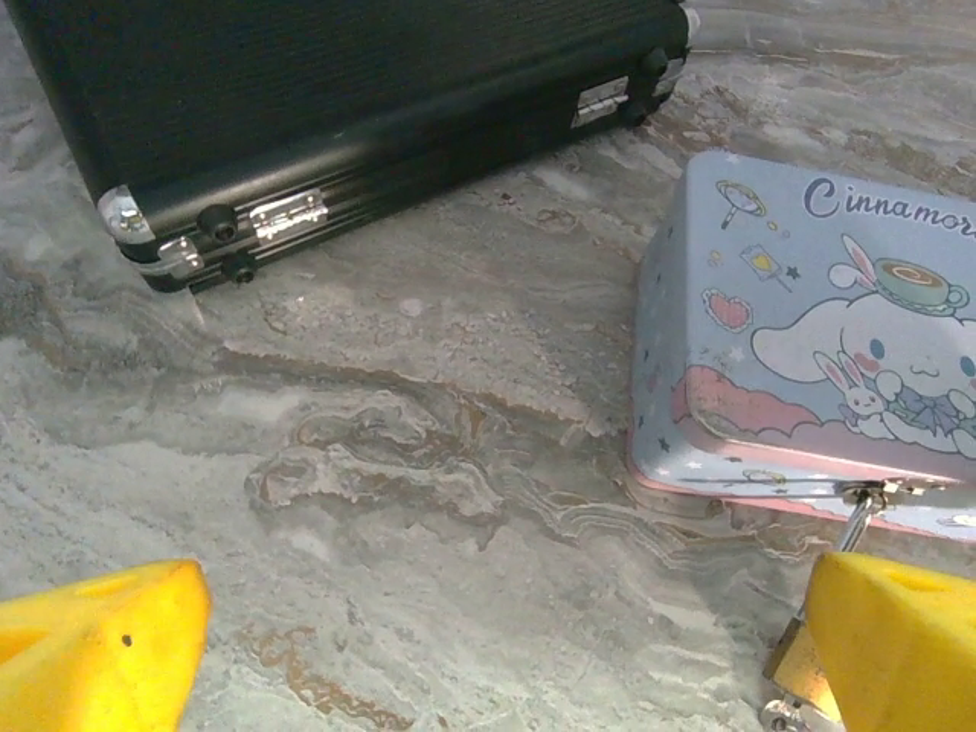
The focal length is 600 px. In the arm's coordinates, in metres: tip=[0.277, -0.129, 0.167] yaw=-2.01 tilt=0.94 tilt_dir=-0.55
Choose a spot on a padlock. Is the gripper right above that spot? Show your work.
Padlock: at (796, 673)
Going straight down, the gripper lands at: (446, 643)
Error right in the picture ≈ 0.130 m
Error up in the picture ≈ -0.011 m
Picture right, in the arm's axes = (cos(yaw), sin(yaw)) = (cos(-2.01), sin(-2.01)) = (-0.425, -0.905)
Picture up, in the arm's axes = (-sin(yaw), cos(yaw)) = (0.905, -0.425)
Move = error right × picture right + error up × picture up = 0.130 × (-0.425, -0.905) + (-0.011) × (0.905, -0.425) = (-0.065, -0.113) m
Goal = tip + move = (0.277, -0.129) + (-0.065, -0.113) = (0.212, -0.242) m
Distance to move = √((-0.065)² + (-0.113)²) = 0.130 m
Lined up (within 0.02 m)? 0.130 ≥ 0.02, so no
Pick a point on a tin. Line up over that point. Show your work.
Tin: at (793, 337)
Going straight down, the gripper lands at: (446, 643)
Error right in the picture ≈ 0.115 m
Error up in the picture ≈ 0.096 m
Picture right, in the arm's axes = (cos(yaw), sin(yaw)) = (cos(-2.01), sin(-2.01)) = (-0.425, -0.905)
Picture up, in the arm's axes = (-sin(yaw), cos(yaw)) = (0.905, -0.425)
Move = error right × picture right + error up × picture up = 0.115 × (-0.425, -0.905) + 0.096 × (0.905, -0.425) = (0.038, -0.145) m
Goal = tip + move = (0.277, -0.129) + (0.038, -0.145) = (0.315, -0.274) m
Distance to move = √(0.038² + (-0.145)²) = 0.150 m
Lined up already (within 0.02 m)? 0.150 ≥ 0.02, so no
